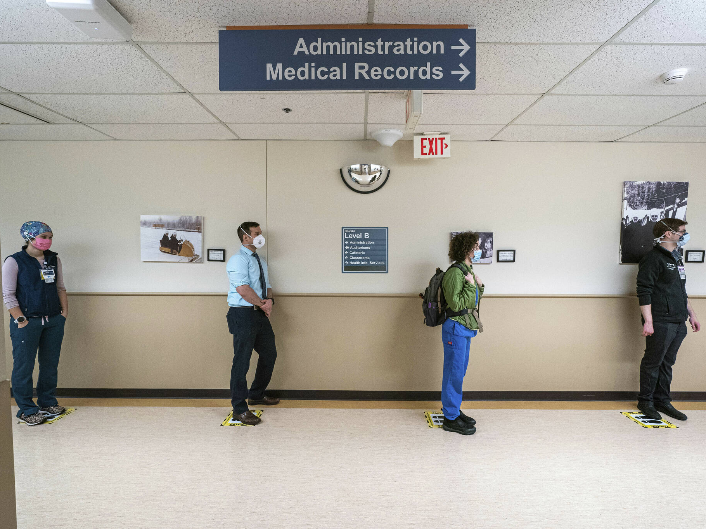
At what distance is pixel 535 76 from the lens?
233 centimetres

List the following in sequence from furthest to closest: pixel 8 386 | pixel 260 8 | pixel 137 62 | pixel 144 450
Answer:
1. pixel 144 450
2. pixel 137 62
3. pixel 260 8
4. pixel 8 386

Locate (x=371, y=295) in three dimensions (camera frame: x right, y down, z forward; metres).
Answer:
(0.19, 0.31, 3.91)

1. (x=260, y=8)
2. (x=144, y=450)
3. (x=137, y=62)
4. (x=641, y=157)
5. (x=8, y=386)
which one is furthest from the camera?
(x=641, y=157)

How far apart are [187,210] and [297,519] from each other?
9.79ft

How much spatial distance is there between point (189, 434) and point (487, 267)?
313cm

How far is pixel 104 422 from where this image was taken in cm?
344

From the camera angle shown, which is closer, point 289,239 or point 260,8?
point 260,8

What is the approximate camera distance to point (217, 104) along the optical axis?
2887 millimetres

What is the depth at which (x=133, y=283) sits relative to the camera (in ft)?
13.2

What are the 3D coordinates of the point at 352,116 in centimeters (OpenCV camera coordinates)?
(0, -119, 309)

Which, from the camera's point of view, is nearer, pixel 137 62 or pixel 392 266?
pixel 137 62

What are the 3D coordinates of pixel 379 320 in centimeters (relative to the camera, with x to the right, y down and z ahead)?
(27, 57, 393)

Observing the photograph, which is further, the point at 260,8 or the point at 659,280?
the point at 659,280

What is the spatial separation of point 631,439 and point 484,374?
128cm

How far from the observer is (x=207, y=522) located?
86.3 inches

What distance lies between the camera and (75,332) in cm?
399

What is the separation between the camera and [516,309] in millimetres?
3911

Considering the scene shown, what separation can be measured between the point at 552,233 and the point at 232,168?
3.32 m

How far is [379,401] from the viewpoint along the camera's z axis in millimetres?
3905

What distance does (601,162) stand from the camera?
3.84 m

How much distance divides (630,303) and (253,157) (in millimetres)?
4104

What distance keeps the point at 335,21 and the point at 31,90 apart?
2.23 meters
